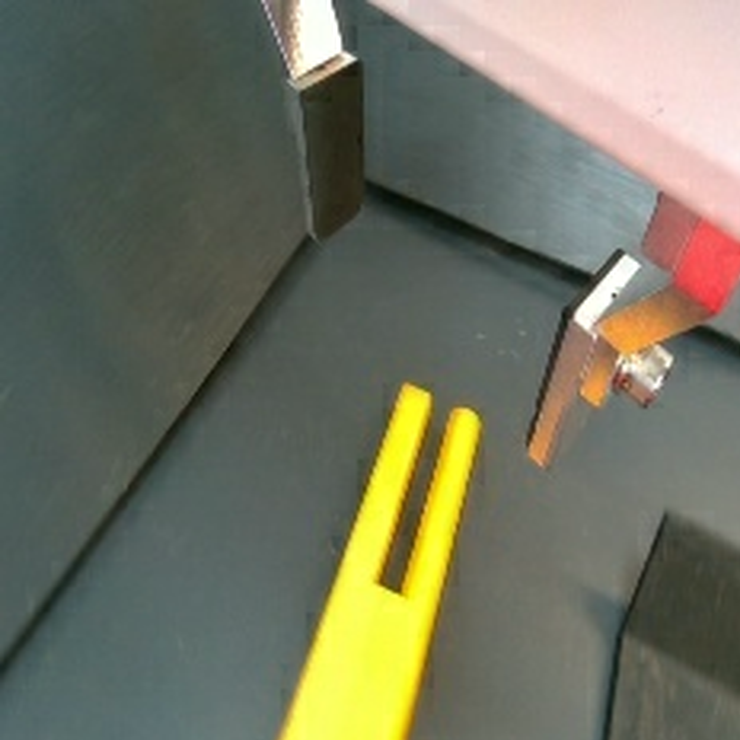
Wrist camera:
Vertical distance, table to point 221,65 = 69 mm.
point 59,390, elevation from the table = 38 mm.
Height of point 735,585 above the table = 31 mm.
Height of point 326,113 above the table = 116 mm.
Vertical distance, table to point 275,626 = 0 mm.
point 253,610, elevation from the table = 0 mm.
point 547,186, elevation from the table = 30 mm.
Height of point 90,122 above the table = 79 mm.
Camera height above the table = 200 mm.
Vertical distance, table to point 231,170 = 44 mm.
